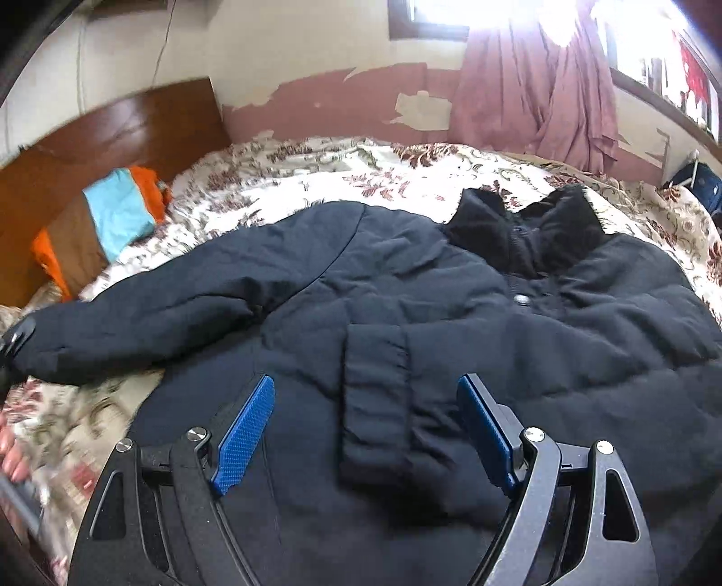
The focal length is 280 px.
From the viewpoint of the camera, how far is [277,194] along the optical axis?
697 mm

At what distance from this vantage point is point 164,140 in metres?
0.762

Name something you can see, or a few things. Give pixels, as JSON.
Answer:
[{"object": "snap button", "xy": [523, 298]}, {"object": "pink curtain", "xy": [541, 81]}, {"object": "bright window", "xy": [451, 14]}, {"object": "bed", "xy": [315, 171]}]

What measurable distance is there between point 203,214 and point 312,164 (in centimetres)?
37.4

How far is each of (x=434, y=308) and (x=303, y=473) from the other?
15.5cm

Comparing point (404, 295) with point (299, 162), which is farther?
point (299, 162)

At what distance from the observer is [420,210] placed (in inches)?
17.01

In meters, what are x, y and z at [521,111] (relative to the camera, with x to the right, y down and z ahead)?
(0.588, -0.716, 0.714)

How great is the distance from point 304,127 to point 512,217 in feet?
3.626

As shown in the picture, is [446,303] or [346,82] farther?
[346,82]

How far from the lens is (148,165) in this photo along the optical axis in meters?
0.721

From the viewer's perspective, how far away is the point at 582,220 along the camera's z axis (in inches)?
10.54

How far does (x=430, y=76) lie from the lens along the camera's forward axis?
781 millimetres

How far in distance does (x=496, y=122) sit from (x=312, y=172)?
71.6 cm

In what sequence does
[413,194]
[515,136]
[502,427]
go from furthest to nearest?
[515,136] > [413,194] > [502,427]

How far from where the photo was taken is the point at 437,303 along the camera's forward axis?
0.717ft

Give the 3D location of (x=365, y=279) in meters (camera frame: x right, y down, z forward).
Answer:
(0.002, -0.022, 0.240)

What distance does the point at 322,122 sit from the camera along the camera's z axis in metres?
1.032
